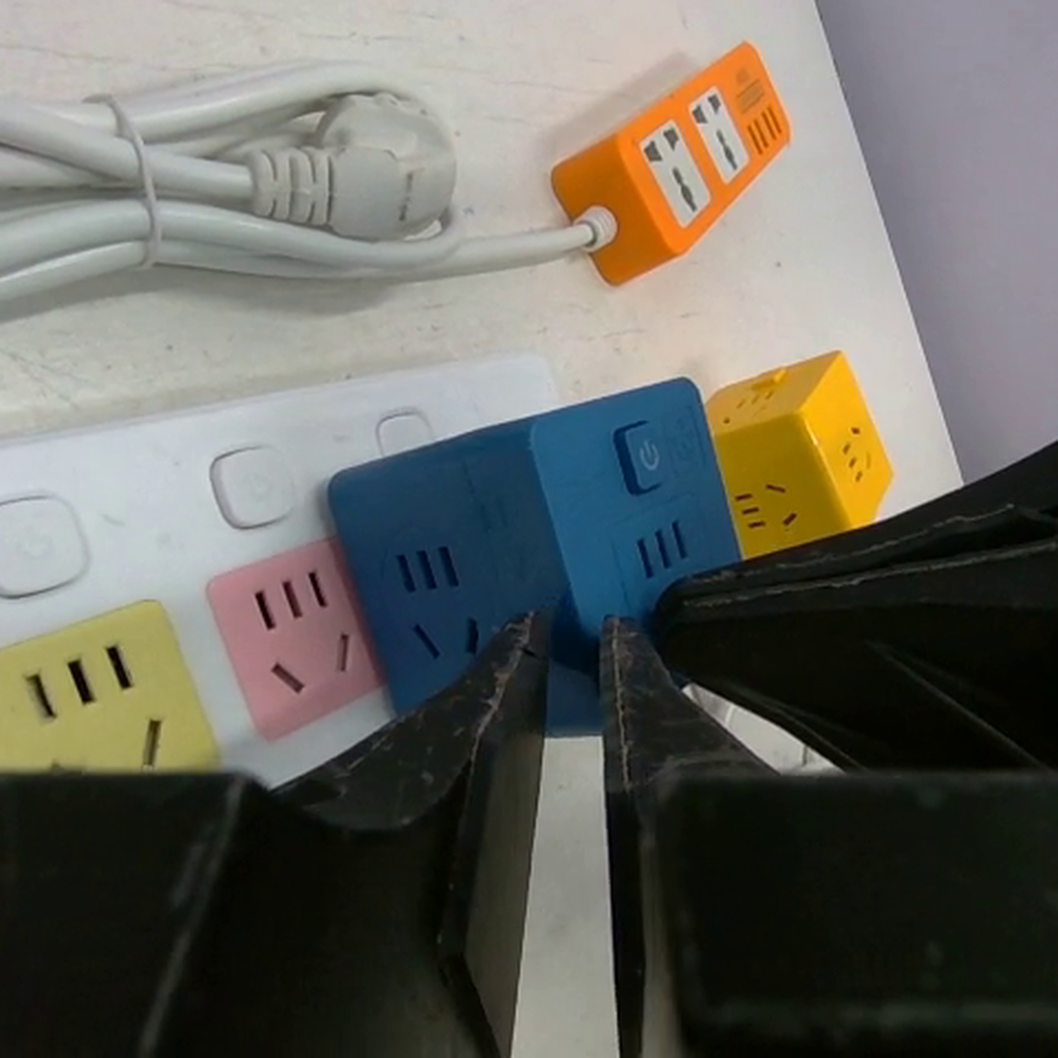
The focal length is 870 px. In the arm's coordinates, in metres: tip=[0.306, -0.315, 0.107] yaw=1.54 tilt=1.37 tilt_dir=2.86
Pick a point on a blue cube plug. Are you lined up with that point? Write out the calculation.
Blue cube plug: at (532, 530)
Spot straight below the gripper: (419, 665)
Error right in the picture: about -0.008 m (measured in the arm's xy plane; from this camera angle, the point appears right of the landing spot)
Error up in the picture: about 0.017 m
Picture right, in the arm's axes = (cos(yaw), sin(yaw)) = (cos(1.54), sin(1.54)) = (0.031, 1.000)
Picture up, in the arm's axes = (-sin(yaw), cos(yaw)) = (-1.000, 0.031)
Move = error right * picture right + error up * picture up = -0.008 * (0.031, 1.000) + 0.017 * (-1.000, 0.031) = (-0.017, -0.007) m
New position = tip + move = (0.306, -0.315) + (-0.017, -0.007) = (0.289, -0.322) m
Length of the move = sqrt((-0.017)^2 + (-0.007)^2) = 0.018 m
Lined up (within 0.02 m)? 0.018 < 0.02, so yes
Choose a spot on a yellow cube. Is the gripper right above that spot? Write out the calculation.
Yellow cube: at (801, 448)
Spot straight below the gripper: (419, 665)
Error right in the picture: about 0.151 m
Error up in the picture: about 0.103 m
Picture right, in the arm's axes = (cos(yaw), sin(yaw)) = (cos(1.54), sin(1.54)) = (0.031, 1.000)
Picture up, in the arm's axes = (-sin(yaw), cos(yaw)) = (-1.000, 0.031)
Move = error right * picture right + error up * picture up = 0.151 * (0.031, 1.000) + 0.103 * (-1.000, 0.031) = (-0.098, 0.154) m
New position = tip + move = (0.306, -0.315) + (-0.098, 0.154) = (0.208, -0.161) m
Length of the move = sqrt((-0.098)^2 + 0.154^2) = 0.183 m
Lined up (within 0.02 m)? 0.183 >= 0.02, so no
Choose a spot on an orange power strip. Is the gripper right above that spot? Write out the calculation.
Orange power strip: at (675, 162)
Spot straight below the gripper: (419, 665)
Error right in the picture: about 0.103 m
Error up in the picture: about 0.209 m
Picture right, in the arm's axes = (cos(yaw), sin(yaw)) = (cos(1.54), sin(1.54)) = (0.031, 1.000)
Picture up, in the arm's axes = (-sin(yaw), cos(yaw)) = (-1.000, 0.031)
Move = error right * picture right + error up * picture up = 0.103 * (0.031, 1.000) + 0.209 * (-1.000, 0.031) = (-0.206, 0.109) m
New position = tip + move = (0.306, -0.315) + (-0.206, 0.109) = (0.100, -0.206) m
Length of the move = sqrt((-0.206)^2 + 0.109^2) = 0.233 m
Lined up (within 0.02 m)? 0.233 >= 0.02, so no
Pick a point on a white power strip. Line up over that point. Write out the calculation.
White power strip: at (135, 474)
Spot straight below the gripper: (419, 665)
Error right in the picture: about -0.054 m
Error up in the picture: about 0.027 m
Picture right, in the arm's axes = (cos(yaw), sin(yaw)) = (cos(1.54), sin(1.54)) = (0.031, 1.000)
Picture up, in the arm's axes = (-sin(yaw), cos(yaw)) = (-1.000, 0.031)
Move = error right * picture right + error up * picture up = -0.054 * (0.031, 1.000) + 0.027 * (-1.000, 0.031) = (-0.029, -0.053) m
New position = tip + move = (0.306, -0.315) + (-0.029, -0.053) = (0.277, -0.368) m
Length of the move = sqrt((-0.029)^2 + (-0.053)^2) = 0.060 m
Lined up already (within 0.02 m)? 0.060 >= 0.02, so no
